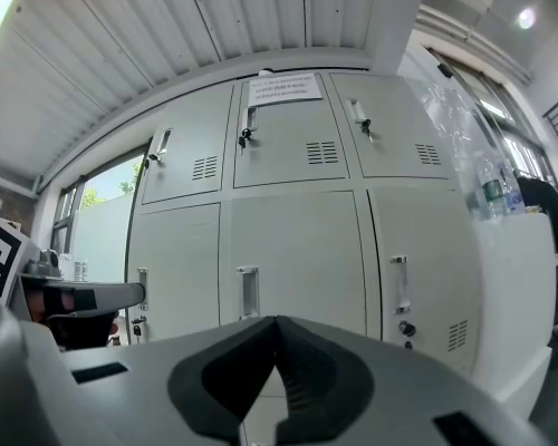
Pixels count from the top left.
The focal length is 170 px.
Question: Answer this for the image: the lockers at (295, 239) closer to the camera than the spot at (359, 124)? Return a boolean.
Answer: true

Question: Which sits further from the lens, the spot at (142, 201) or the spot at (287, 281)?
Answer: spot at (142, 201)

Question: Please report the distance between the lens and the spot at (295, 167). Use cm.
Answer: 36.9

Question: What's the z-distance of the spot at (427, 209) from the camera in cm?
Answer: 30.7

